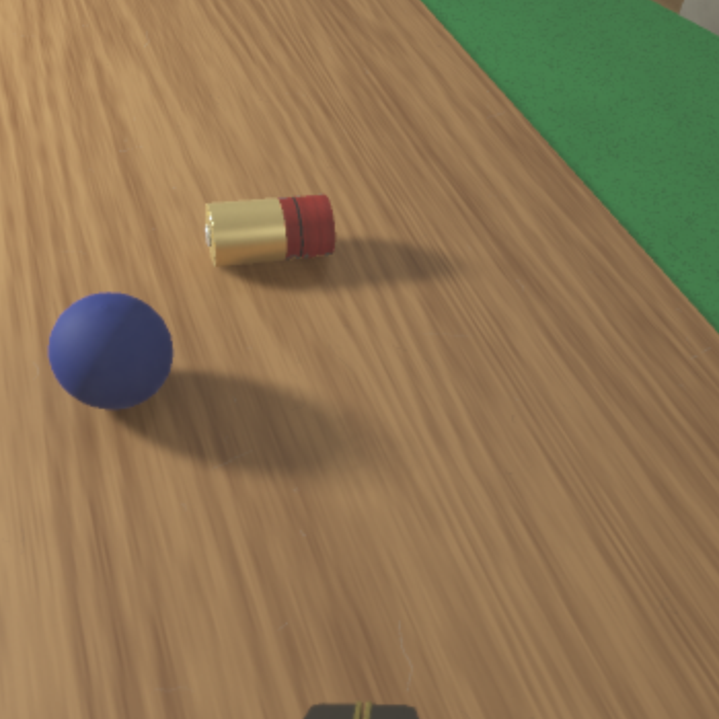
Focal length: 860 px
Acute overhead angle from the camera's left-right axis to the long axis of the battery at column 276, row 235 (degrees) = 16
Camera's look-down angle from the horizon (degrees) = 44
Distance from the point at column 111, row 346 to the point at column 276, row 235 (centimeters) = 9.9
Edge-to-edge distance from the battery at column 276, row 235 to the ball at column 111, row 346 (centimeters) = 5.1
